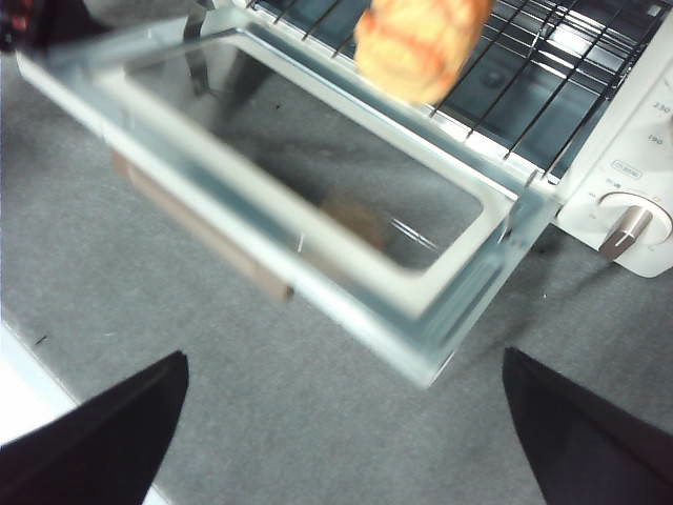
Question: Determine the lateral and vertical displacement of the end effector required to align it with the bread in the gripper's own frame. Give it in meters. Answer in a sentence.
Answer: The move is 0.038 m to the right and 0.083 m up.

Question: how far ahead along the gripper direction is the bread
Give it in meters. Tell me briefly.
Answer: The bread: 0.162 m.

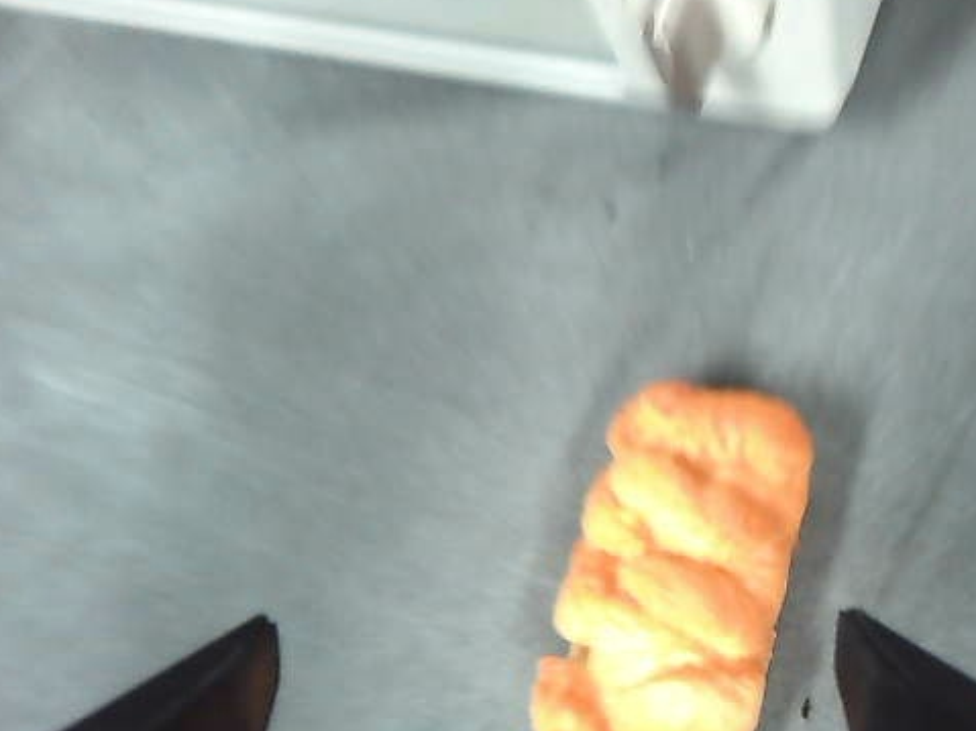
Question: how far ahead along the gripper direction is the bread loaf at x=677, y=585
Give it in meters. Tell me briefly.
Answer: The bread loaf at x=677, y=585: 0.092 m.

